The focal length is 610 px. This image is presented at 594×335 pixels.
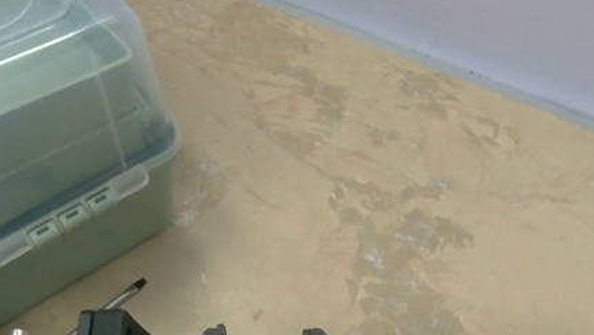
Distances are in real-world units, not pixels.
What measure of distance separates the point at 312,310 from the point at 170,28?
35.4 cm

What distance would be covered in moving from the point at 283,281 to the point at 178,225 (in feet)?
0.328

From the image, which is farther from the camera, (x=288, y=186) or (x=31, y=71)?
(x=288, y=186)

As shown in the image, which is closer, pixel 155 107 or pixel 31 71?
pixel 31 71

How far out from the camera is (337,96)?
1.991 feet

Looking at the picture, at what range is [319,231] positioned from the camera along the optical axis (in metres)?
0.507

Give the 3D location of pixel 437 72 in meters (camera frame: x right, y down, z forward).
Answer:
(0.144, -0.096, 0.639)

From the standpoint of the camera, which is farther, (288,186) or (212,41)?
(212,41)

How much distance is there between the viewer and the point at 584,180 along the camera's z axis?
0.565 m

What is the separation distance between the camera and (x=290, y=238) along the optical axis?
0.501m

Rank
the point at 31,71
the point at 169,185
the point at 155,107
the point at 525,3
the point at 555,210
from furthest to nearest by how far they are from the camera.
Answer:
the point at 525,3, the point at 555,210, the point at 169,185, the point at 155,107, the point at 31,71

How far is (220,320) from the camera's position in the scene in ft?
1.478

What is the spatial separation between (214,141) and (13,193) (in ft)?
0.773

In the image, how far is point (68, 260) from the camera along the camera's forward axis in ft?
1.364

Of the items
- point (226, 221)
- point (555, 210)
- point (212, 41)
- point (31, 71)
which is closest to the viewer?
point (31, 71)

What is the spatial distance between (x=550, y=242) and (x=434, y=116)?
0.533ft

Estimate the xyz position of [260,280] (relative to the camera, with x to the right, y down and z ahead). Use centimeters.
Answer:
(-2.9, 9.0, 47.4)

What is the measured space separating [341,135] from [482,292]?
192mm

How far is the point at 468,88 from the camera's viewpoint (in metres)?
0.628

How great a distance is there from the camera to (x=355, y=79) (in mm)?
624

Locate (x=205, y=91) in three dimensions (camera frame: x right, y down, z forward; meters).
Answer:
(-0.091, -0.074, 0.597)

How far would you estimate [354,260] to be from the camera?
0.491m

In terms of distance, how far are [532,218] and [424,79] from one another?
0.183 m
